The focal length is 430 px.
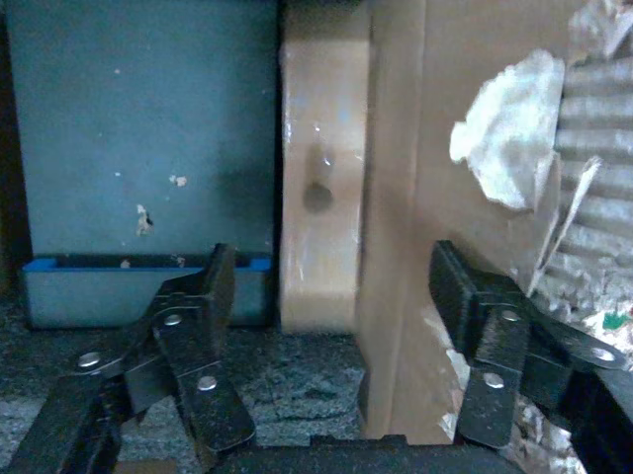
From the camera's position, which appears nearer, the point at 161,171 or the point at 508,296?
the point at 508,296

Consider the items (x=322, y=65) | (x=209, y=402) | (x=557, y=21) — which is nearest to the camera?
(x=209, y=402)

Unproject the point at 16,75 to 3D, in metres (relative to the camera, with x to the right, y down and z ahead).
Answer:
(-0.166, -0.089, 0.234)

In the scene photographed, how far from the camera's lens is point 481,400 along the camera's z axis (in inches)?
3.32

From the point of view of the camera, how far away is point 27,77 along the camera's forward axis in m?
0.23

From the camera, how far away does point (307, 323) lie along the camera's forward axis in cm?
27.5

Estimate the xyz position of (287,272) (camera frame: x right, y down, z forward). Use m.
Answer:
(-0.018, 0.022, 0.265)

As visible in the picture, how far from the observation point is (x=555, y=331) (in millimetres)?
106

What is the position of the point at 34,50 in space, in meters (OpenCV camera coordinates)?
(-0.154, -0.102, 0.231)

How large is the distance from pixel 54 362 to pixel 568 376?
0.778ft

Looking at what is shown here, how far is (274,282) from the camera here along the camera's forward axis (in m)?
0.27

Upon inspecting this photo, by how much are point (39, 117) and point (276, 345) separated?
0.19 metres

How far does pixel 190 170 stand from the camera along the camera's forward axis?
256mm

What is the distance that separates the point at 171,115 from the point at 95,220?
7.9 centimetres

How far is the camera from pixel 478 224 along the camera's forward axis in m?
0.15

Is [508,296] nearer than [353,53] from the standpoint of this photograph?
Yes

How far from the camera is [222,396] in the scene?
3.30 inches

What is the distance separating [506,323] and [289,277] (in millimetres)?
172

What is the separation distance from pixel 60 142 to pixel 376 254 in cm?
19.1

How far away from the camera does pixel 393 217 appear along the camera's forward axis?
0.719ft

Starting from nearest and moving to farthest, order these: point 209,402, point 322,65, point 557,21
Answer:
1. point 209,402
2. point 557,21
3. point 322,65

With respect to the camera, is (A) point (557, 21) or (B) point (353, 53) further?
(B) point (353, 53)

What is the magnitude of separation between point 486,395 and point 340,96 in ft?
0.63
